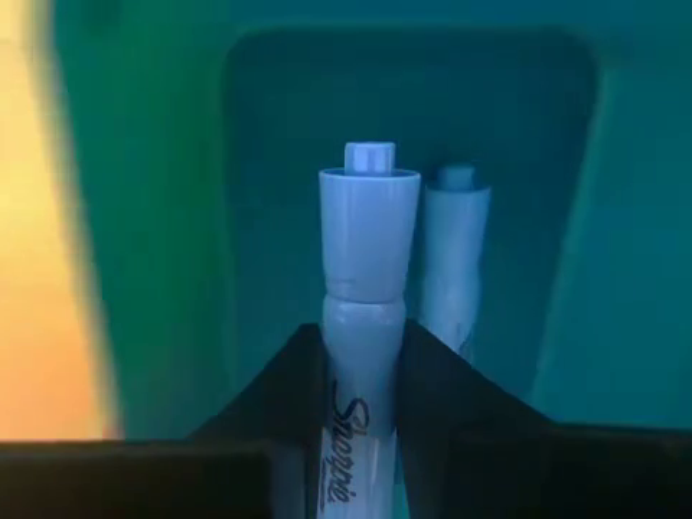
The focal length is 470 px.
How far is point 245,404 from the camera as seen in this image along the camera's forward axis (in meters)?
0.066

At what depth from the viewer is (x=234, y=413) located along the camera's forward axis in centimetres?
6.3

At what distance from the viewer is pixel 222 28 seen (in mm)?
127

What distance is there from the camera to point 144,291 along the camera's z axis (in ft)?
0.518

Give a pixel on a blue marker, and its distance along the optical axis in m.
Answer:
(364,274), 0.086 m

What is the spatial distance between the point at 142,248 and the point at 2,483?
129mm

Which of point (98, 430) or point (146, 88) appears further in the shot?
point (98, 430)

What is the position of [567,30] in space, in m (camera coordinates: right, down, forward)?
(0.056, -0.058, 0.124)

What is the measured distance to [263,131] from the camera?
136 millimetres

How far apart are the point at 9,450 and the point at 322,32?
12.2cm

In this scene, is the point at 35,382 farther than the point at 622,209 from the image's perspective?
Yes

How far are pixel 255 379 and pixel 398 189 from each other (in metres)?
0.040

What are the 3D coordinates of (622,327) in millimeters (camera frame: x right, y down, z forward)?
(87, 22, 154)

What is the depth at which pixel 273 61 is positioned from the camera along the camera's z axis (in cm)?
12.9

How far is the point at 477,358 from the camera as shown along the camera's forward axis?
0.161 m

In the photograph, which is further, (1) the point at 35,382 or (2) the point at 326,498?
(1) the point at 35,382

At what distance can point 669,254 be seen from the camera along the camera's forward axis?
145mm

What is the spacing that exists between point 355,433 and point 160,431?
0.123 metres
